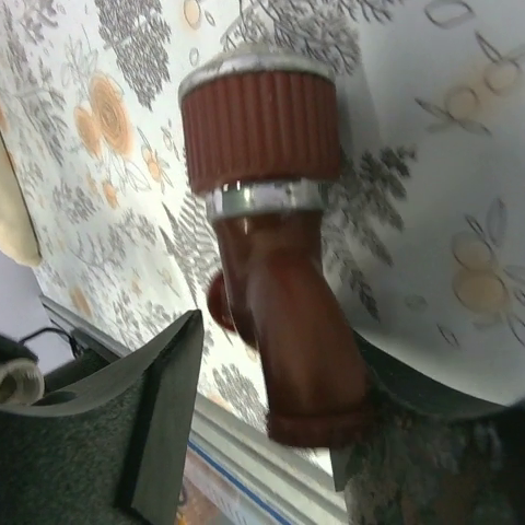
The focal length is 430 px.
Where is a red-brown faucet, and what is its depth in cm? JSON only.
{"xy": [258, 104], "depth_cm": 9.1}
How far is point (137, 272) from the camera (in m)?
0.28
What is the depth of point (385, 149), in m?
0.10
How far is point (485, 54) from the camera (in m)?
0.08
